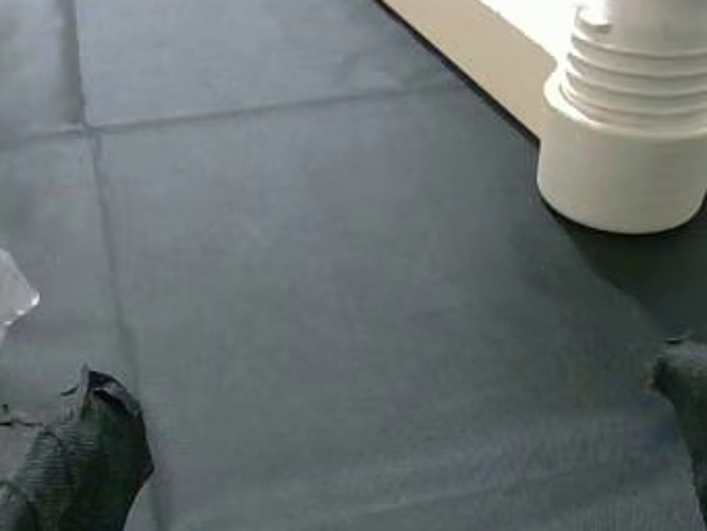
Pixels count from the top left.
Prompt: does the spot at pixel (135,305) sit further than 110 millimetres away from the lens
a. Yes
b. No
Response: a

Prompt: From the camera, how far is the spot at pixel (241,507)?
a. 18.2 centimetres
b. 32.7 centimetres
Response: a

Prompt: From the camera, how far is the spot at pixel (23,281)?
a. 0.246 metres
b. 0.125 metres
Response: a

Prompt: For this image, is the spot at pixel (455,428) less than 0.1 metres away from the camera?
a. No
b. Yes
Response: a

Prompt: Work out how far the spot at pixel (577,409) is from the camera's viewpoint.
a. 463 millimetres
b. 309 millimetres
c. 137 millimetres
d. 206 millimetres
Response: d

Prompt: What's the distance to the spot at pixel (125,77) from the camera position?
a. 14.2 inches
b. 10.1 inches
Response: a

